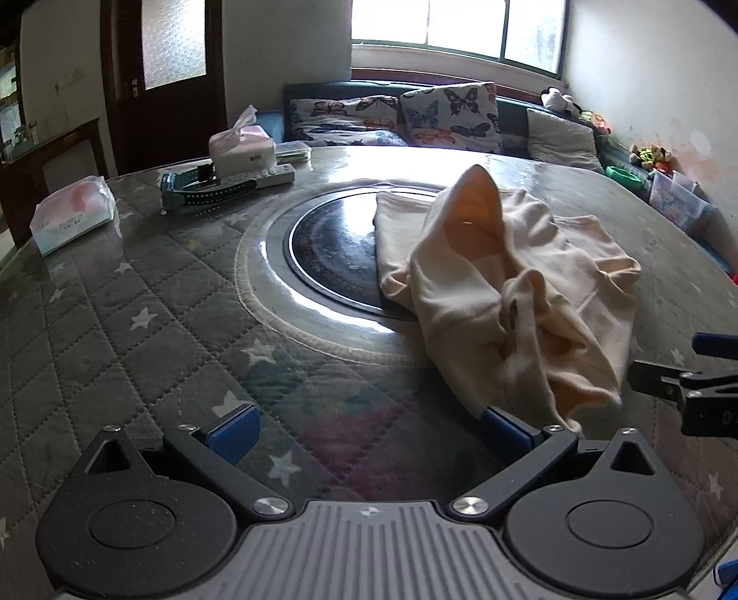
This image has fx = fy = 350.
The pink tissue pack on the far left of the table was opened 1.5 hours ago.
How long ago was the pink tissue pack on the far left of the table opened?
It was opened 1.5 hours ago.
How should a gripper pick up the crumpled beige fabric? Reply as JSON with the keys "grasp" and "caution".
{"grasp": "pinch a raised fold and lift slowly", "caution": "avoid dragging the loose edges or pressing the fingers into the table"}
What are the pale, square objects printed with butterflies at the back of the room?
They are cushions resting on a sofa.
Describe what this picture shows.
A robot gripper faces a table with a grey star-patterned quilted cover, a dark round centre and a crumpled beige cloth, with packs of tissues nearby and a sofa by the window behind.
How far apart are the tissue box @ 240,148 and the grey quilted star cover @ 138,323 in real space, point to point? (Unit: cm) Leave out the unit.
28.8
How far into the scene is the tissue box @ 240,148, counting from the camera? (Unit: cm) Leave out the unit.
38.3
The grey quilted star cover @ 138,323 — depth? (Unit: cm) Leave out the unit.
21.1
